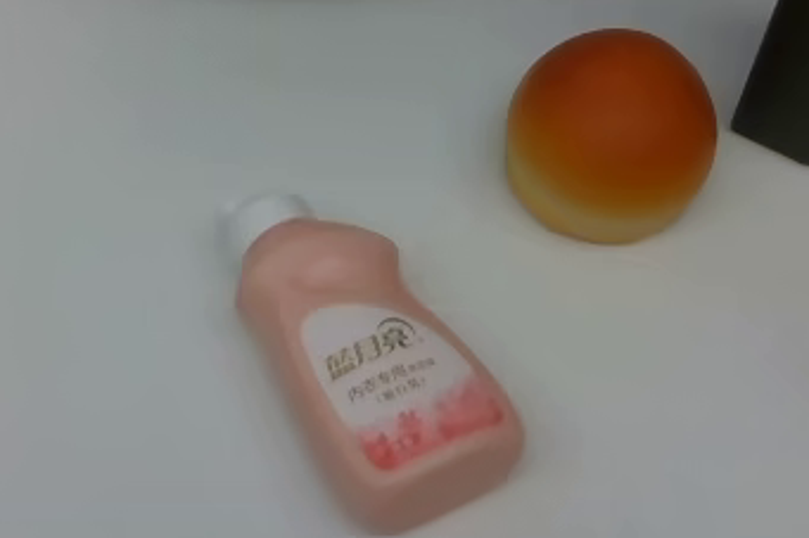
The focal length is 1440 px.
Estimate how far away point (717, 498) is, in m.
0.42
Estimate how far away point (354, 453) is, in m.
0.40
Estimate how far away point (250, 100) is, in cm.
51.4
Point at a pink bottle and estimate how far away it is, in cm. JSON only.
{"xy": [376, 394], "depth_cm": 40.7}
